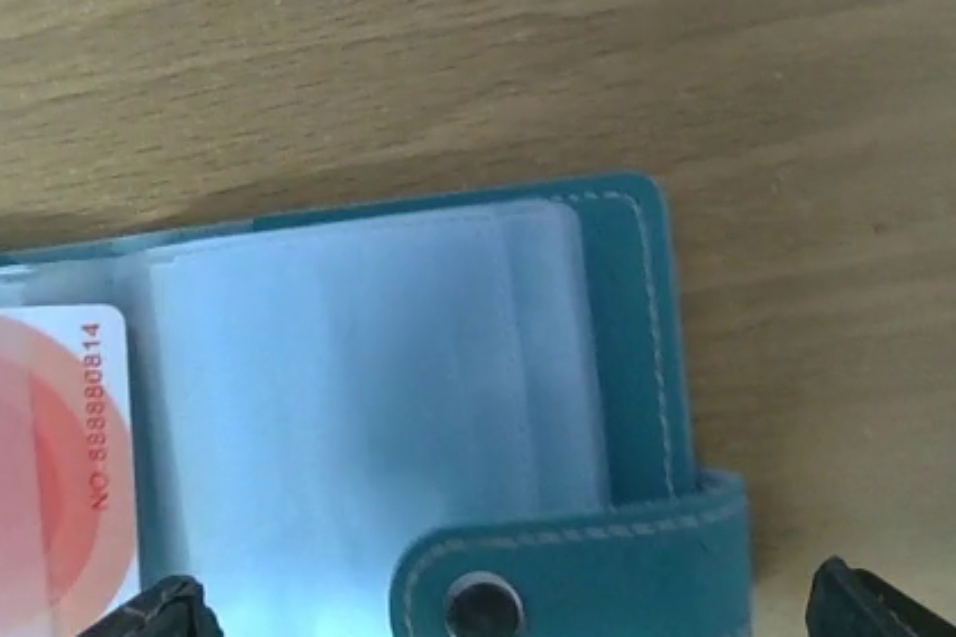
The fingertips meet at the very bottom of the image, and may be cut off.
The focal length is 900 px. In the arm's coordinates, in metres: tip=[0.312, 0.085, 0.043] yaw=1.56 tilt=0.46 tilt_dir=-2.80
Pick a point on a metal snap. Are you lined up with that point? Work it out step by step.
Metal snap: pixel (487, 610)
Where the gripper would land: (534, 588)
Gap right in the image ≈ -0.005 m
Gap up in the image ≈ -0.002 m
Image right, in the arm's axes = (cos(yaw), sin(yaw)) = (cos(1.56), sin(1.56)) = (0.011, 1.000)
Image up, in the arm's axes = (-sin(yaw), cos(yaw)) = (-1.000, 0.011)
Move = gap right × image right + gap up × image up = -0.005 × (0.011, 1.000) + (-0.002) × (-1.000, 0.011) = (0.002, -0.005) m
Target = tip + move = (0.312, 0.085) + (0.002, -0.005) = (0.314, 0.080) m
Distance to move = √(0.002² + (-0.005)²) = 0.005 m
Lined up (within 0.02 m)? 0.005 < 0.02, so yes
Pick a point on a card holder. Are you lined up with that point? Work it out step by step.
Card holder: pixel (628, 594)
Where the gripper would land: (534, 588)
Gap right in the image ≈ 0.012 m
Gap up in the image ≈ -0.001 m
Image right, in the arm's axes = (cos(yaw), sin(yaw)) = (cos(1.56), sin(1.56)) = (0.011, 1.000)
Image up, in the arm's axes = (-sin(yaw), cos(yaw)) = (-1.000, 0.011)
Move = gap right × image right + gap up × image up = 0.012 × (0.011, 1.000) + (-0.001) × (-1.000, 0.011) = (0.001, 0.012) m
Target = tip + move = (0.312, 0.085) + (0.001, 0.012) = (0.313, 0.097) m
Distance to move = √(0.001² + 0.012²) = 0.012 m
Lined up (within 0.02 m)? 0.012 < 0.02, so yes
